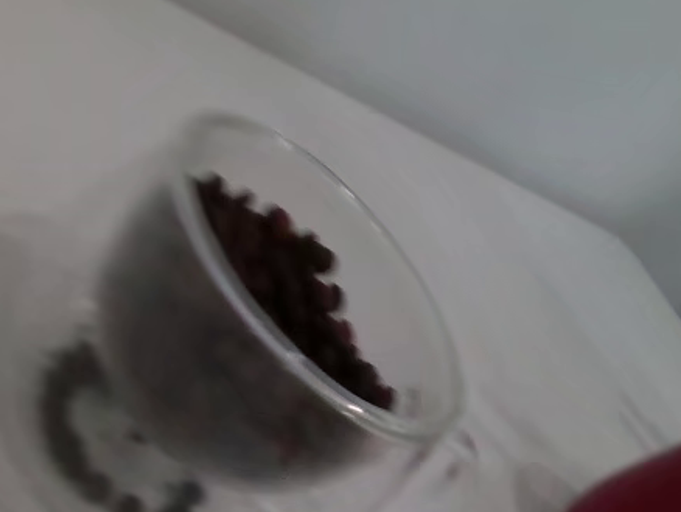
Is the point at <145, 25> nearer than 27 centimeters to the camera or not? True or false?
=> false
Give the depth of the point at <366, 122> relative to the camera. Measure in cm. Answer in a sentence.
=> The distance from the camera to the point at <366, 122> is 55.6 centimeters.
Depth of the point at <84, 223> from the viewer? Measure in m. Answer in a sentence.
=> From the viewpoint of this photo, the point at <84, 223> is 0.288 meters away.
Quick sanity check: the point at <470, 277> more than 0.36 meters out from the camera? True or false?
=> true
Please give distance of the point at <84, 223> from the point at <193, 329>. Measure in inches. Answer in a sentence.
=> A straight line from the point at <84, 223> to the point at <193, 329> would be 4.2 inches long.
